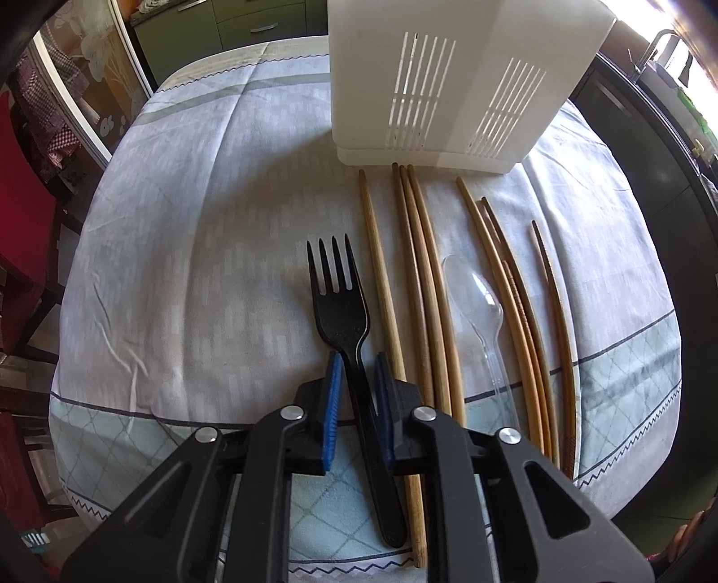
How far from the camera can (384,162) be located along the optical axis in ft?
0.53

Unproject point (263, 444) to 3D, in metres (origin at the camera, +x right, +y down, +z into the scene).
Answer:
(-0.025, 0.040, 0.063)

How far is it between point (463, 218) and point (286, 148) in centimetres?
12.6

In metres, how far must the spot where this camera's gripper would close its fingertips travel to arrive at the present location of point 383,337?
0.02

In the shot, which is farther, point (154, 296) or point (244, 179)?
point (244, 179)

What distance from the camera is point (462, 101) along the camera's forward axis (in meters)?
0.11

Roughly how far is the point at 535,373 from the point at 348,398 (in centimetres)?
10.4

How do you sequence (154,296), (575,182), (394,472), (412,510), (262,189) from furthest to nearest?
(575,182) > (262,189) > (154,296) > (412,510) > (394,472)

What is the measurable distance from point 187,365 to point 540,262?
0.22 m

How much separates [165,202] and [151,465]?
170 mm

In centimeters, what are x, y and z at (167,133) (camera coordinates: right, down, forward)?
(-17.3, -14.7, 17.6)

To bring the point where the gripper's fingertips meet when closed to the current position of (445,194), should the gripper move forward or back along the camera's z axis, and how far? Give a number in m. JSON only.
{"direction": "forward", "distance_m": 0.030}

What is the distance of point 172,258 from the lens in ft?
0.46

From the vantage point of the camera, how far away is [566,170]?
18.4cm

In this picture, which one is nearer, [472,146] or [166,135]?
[472,146]

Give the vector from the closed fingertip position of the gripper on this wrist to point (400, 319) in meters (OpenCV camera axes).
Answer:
(0.022, -0.022, 0.005)

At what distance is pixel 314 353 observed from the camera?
0.13 metres

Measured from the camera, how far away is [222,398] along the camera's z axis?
119mm

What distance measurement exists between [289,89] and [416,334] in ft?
0.76

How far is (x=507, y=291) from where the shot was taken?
0.14 meters

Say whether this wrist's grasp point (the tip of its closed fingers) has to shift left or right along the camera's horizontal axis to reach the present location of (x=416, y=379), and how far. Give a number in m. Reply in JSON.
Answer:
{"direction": "right", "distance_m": 0.029}

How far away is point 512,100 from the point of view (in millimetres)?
103

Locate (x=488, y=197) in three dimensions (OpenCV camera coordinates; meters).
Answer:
(0.089, -0.065, 0.163)

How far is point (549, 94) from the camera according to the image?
9.2 centimetres

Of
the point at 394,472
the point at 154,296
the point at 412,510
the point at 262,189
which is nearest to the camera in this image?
the point at 394,472

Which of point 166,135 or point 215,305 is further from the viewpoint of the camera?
point 166,135

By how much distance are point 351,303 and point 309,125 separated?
141mm
